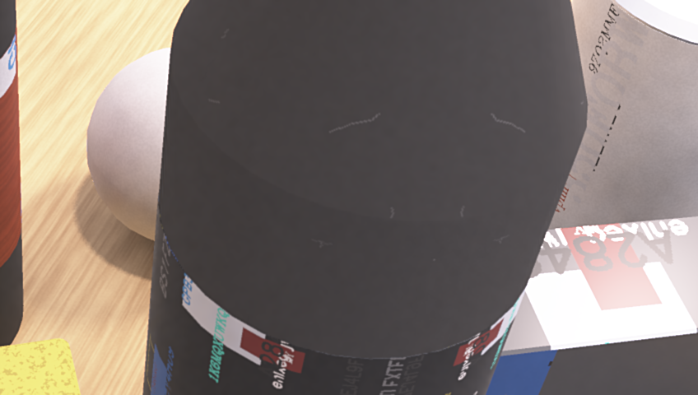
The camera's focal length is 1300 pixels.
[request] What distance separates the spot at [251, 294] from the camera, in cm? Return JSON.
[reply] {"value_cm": 22.8}
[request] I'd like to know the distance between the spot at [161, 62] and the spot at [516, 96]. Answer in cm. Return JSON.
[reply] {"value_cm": 22.7}
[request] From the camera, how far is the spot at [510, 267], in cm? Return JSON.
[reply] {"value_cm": 23.1}
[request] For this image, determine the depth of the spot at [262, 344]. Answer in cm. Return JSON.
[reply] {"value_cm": 23.5}
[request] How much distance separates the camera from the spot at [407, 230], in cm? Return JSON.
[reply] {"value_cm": 20.9}
